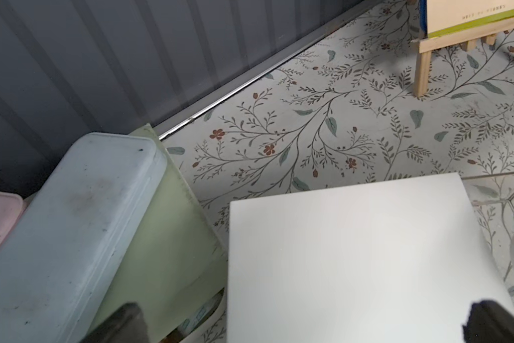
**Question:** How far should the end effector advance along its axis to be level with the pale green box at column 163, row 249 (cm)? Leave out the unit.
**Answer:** 13.6

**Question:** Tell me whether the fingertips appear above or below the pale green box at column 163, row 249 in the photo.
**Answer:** below

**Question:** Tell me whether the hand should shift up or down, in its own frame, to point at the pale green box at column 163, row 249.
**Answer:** down

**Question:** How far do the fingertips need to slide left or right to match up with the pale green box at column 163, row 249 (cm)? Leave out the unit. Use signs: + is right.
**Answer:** -11.2

